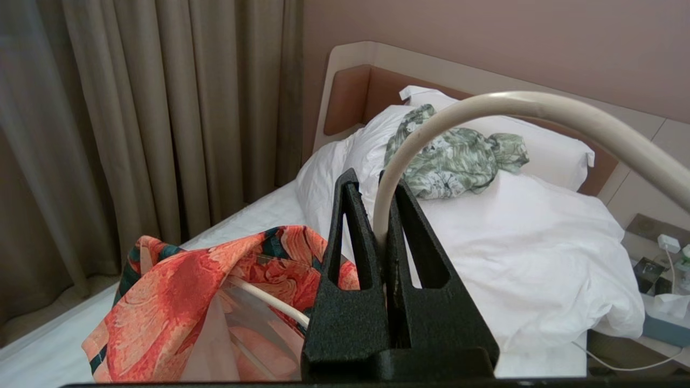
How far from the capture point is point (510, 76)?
4.763 ft

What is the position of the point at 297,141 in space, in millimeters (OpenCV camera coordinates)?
(-298, -325, 2128)

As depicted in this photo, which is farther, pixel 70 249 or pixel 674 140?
pixel 70 249

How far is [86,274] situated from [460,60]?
196.6 centimetres

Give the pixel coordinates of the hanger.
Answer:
(512,108)

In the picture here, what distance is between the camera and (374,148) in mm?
1056

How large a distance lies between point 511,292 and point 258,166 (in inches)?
60.38

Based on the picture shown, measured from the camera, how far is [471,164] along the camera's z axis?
97.2cm

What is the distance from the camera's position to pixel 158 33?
4.487ft

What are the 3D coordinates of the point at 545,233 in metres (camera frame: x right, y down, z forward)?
(0.549, 0.105, 0.942)

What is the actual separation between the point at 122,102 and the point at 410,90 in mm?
1194

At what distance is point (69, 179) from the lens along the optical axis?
1.412m

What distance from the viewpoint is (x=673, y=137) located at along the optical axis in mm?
1236

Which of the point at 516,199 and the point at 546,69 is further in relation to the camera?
the point at 546,69

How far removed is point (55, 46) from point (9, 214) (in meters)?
0.648

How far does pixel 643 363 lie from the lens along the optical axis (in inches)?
47.07

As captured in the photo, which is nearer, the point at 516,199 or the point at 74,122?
the point at 516,199

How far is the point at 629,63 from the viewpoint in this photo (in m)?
1.244
